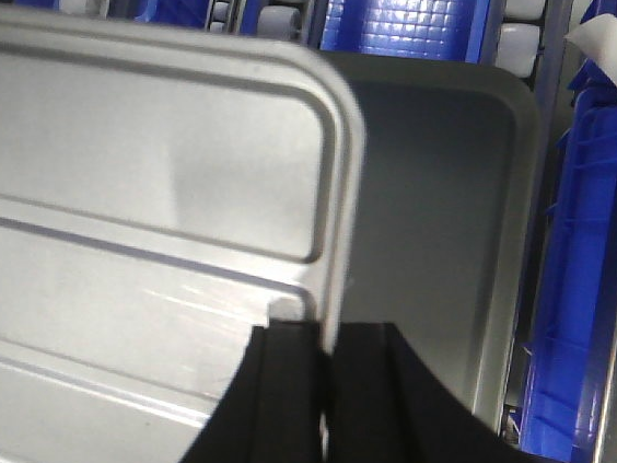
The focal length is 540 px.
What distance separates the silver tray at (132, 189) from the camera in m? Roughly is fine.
It's about 0.14 m away.
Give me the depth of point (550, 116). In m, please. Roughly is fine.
Its depth is about 0.32 m.
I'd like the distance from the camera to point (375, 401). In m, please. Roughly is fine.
About 0.09 m.
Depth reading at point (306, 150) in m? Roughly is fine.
Looks like 0.13 m.
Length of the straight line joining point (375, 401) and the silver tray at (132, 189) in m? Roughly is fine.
About 0.08 m.
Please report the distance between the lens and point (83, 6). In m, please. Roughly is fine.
Somewhere near 0.39 m.
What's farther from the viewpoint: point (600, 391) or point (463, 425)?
Point (600, 391) lies farther out.
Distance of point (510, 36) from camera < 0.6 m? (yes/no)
Yes.
